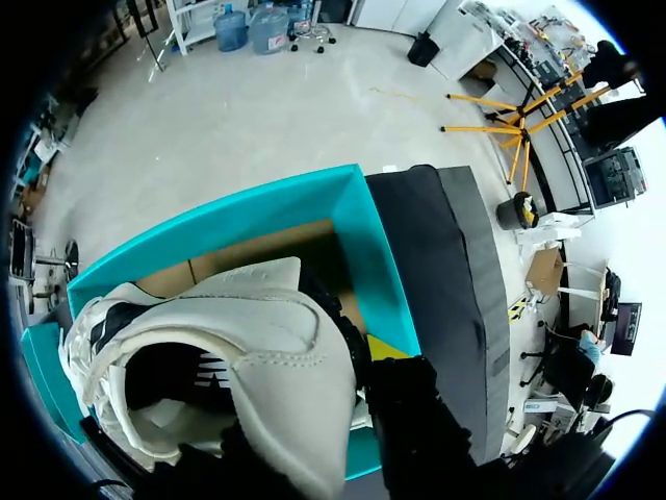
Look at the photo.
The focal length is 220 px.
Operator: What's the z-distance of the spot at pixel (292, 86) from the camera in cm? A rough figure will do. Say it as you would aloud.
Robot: One hundred eleven centimetres
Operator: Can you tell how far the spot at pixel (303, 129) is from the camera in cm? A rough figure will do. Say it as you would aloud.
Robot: One hundred ten centimetres
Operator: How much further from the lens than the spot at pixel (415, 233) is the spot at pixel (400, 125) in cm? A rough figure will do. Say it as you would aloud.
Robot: Ninety-three centimetres
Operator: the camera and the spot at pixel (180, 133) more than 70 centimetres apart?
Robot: Yep
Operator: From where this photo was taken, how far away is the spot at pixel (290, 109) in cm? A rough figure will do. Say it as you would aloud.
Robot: One hundred nine centimetres
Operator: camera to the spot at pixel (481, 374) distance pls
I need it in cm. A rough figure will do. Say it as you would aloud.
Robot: Thirty-five centimetres
